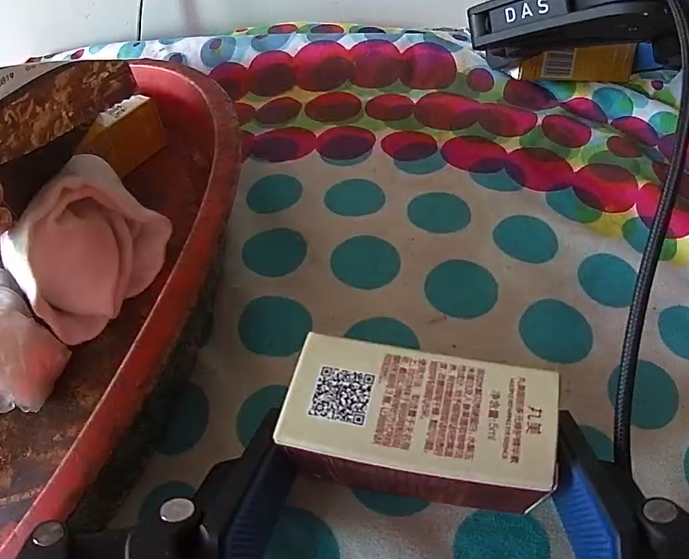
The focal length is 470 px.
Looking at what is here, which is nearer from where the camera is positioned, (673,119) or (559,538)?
(559,538)

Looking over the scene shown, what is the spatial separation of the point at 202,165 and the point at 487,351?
0.506ft

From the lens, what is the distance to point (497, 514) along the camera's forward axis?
0.106 meters

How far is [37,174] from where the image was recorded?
0.129 m

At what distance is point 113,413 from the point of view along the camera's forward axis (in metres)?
0.094

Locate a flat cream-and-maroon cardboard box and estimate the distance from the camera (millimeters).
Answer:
[421, 420], 96 millimeters

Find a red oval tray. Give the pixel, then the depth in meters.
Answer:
(135, 374), 0.101 meters

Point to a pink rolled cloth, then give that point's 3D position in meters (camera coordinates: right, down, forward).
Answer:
(86, 252), at (-0.086, -0.009, 0.138)

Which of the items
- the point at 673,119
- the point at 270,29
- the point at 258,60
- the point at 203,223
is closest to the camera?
the point at 203,223

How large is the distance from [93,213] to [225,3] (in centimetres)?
24.6

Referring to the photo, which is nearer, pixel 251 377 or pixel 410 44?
pixel 251 377

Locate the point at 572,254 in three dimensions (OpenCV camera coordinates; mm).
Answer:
(83, -10, 159)

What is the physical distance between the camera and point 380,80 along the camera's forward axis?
0.247 meters

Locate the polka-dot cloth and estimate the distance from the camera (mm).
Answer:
[426,289], 156 mm

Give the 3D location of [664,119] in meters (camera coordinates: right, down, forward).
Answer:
(0.174, -0.092, 0.206)

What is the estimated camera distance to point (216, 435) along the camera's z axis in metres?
0.130

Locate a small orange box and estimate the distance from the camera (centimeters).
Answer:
(131, 134), 21.2 centimeters

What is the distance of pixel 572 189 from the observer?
7.14 inches

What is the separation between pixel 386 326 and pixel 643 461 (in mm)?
90

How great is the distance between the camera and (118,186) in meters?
0.154

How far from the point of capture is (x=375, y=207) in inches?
7.29

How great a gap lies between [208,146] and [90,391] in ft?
0.379
